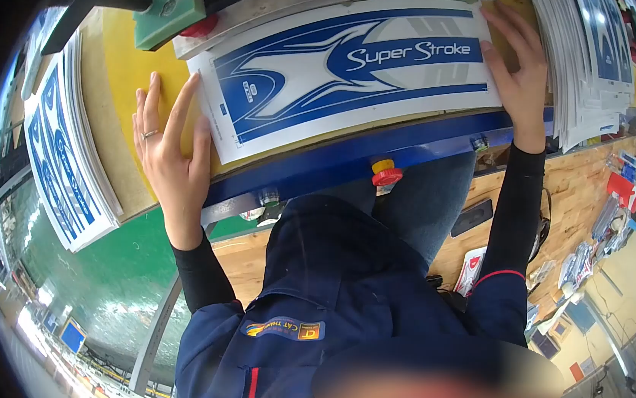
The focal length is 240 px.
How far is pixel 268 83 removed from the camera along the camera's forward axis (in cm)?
19.5

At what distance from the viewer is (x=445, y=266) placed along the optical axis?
677 millimetres

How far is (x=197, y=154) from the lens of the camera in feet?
0.665

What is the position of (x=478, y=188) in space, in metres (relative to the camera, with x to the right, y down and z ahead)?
(0.444, -0.036, 0.544)

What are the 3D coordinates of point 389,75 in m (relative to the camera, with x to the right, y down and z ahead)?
(0.063, -0.115, 0.188)

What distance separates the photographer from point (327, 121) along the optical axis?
0.210 metres

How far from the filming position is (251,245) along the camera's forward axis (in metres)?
0.614

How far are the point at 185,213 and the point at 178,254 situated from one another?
7.4 cm

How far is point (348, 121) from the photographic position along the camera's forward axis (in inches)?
8.29

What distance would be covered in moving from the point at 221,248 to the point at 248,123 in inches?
19.73

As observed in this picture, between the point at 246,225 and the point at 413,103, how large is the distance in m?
1.431

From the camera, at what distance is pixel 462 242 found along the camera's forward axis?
62.8cm

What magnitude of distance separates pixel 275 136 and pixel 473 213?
601 mm

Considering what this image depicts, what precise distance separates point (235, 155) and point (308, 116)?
0.264 feet

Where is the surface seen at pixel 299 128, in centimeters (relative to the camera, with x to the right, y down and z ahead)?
(-1.8, -6.6, 21.2)

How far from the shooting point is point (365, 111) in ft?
0.675

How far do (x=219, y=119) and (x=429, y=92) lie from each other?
0.679 ft

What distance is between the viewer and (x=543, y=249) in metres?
0.674
